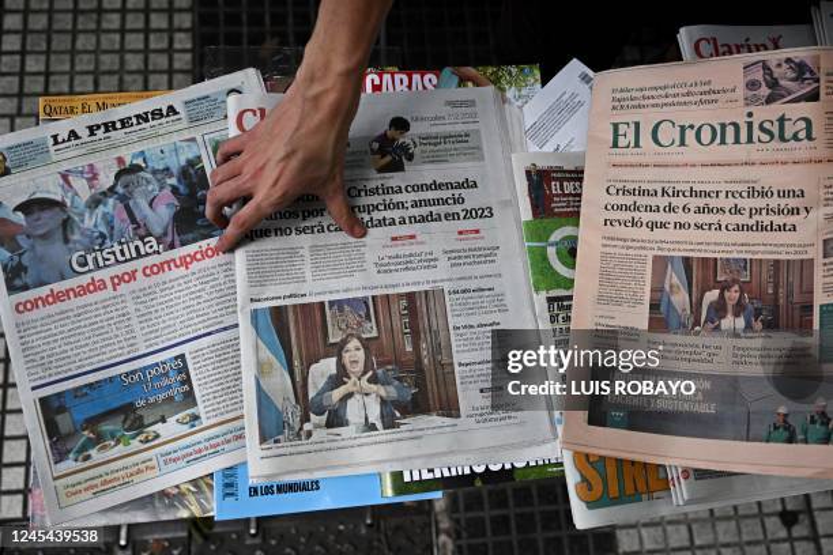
[request] Give your best guess for how wide the white newspaper page located at x=391, y=301 is.
[reply] It measures about 0.281 m.
[request] Let me know the depth of the white newspaper page located at x=391, y=301.
[reply] It's about 0.902 m away.
